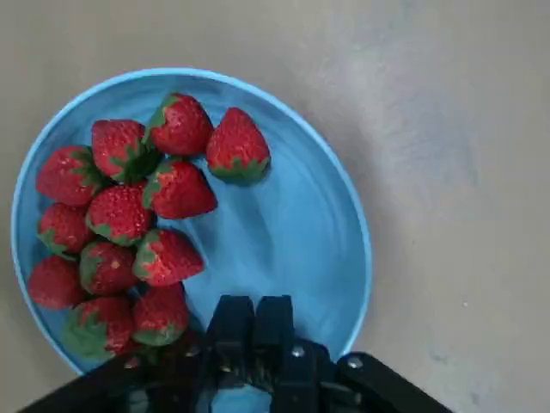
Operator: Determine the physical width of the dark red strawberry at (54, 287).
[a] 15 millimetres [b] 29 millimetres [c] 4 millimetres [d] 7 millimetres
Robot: b
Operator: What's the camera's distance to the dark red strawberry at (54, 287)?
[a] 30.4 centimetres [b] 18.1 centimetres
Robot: b
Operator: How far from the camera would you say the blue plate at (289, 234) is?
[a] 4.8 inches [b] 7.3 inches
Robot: b
